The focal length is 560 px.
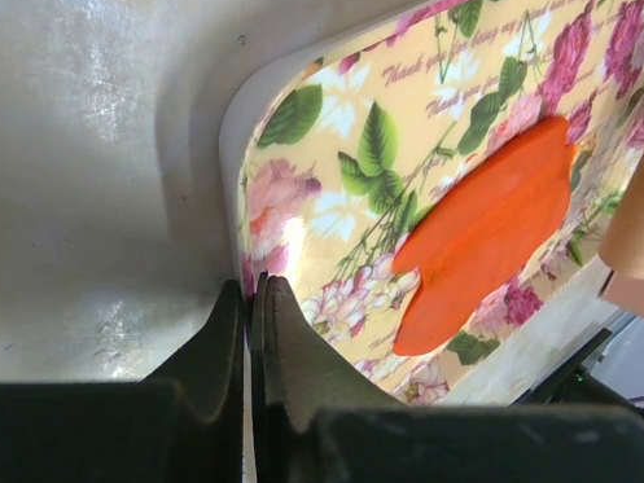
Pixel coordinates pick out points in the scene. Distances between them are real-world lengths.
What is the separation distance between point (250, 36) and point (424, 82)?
2.49 inches

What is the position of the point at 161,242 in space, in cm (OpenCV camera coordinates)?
(-3.6, 0.0, 12.3)

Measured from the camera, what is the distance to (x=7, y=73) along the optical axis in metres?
0.08

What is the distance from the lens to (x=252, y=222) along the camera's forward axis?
13.7 cm

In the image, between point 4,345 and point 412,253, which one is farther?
point 412,253

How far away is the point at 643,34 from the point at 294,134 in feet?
0.65

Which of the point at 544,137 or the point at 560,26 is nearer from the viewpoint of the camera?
the point at 560,26

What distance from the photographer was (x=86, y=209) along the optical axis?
104mm

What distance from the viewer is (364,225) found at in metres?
0.17

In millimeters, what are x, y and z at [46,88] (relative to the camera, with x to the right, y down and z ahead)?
(-45, -25, 87)

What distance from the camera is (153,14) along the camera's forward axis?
9.3 cm

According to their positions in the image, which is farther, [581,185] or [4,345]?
[581,185]

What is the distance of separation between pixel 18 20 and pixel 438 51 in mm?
109

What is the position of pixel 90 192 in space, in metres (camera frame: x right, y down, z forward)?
(-0.044, -0.009, 0.103)

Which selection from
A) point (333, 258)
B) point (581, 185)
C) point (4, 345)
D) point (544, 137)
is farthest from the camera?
point (581, 185)

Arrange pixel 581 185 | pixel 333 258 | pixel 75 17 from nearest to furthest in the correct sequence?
pixel 75 17 → pixel 333 258 → pixel 581 185

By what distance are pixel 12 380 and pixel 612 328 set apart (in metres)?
0.73

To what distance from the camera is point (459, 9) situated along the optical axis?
0.492 ft

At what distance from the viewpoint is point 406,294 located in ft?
0.72

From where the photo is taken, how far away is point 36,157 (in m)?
0.09

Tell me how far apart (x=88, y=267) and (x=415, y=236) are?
0.390ft

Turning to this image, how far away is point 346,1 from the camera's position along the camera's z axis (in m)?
0.12
